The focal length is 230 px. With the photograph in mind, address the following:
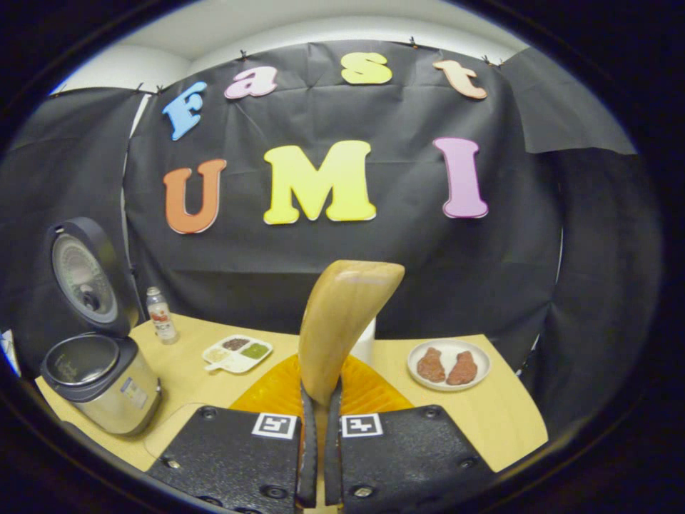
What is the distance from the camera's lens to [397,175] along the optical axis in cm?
67.0

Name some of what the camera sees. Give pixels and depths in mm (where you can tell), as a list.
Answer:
- small condiment tray [237, 353]: 483 mm
- cooker [101, 370]
- small bottle [162, 324]: 458 mm
- wooden spoon [347, 313]: 81 mm

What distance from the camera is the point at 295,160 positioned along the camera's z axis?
0.680 meters

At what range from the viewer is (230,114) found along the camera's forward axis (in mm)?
644

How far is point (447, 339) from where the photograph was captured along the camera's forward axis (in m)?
0.517

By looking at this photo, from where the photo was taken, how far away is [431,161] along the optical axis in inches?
25.57

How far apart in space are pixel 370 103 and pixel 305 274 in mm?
719

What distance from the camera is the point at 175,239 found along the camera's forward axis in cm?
70.7

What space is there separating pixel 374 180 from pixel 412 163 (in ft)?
0.488

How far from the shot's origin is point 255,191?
2.272 ft

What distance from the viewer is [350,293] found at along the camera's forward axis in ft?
0.262

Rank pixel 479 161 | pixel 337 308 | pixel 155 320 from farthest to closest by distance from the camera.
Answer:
1. pixel 479 161
2. pixel 155 320
3. pixel 337 308

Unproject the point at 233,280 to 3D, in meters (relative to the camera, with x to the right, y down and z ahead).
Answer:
(-0.372, 0.090, 0.724)

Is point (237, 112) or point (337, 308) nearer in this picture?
point (337, 308)

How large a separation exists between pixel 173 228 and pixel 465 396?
1.066m

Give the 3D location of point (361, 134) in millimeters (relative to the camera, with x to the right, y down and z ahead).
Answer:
(73, -458, 662)

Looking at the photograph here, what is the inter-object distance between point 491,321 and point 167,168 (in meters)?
1.483

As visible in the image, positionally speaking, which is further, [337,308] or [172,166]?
[172,166]
